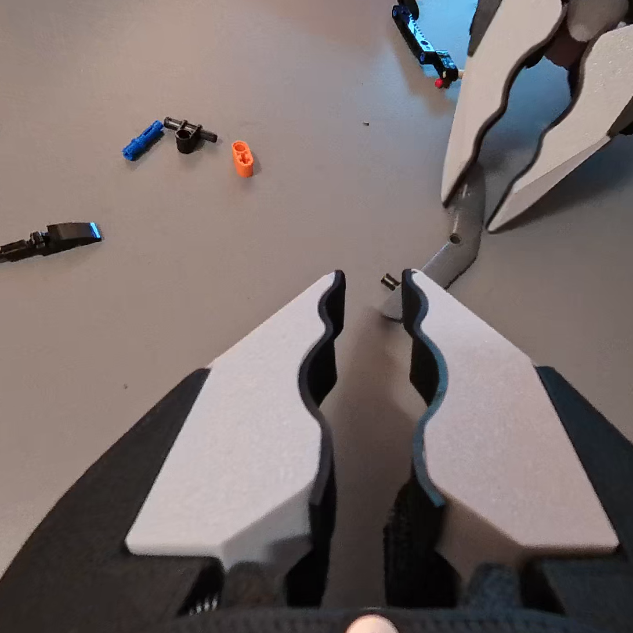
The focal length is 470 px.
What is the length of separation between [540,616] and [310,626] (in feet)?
0.08

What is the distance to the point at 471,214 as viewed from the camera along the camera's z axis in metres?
0.23

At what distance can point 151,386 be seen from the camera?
17.7cm

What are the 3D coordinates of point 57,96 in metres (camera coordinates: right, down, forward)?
(-0.114, -0.101, 0.235)

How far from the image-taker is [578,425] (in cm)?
7.5

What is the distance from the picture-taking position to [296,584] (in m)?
0.15

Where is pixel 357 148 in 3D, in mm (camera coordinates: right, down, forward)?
(25, -88, 245)

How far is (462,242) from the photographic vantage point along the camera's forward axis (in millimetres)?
216

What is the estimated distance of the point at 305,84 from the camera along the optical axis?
0.26 meters

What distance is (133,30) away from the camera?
0.862 feet

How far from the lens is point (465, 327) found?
10.2 cm
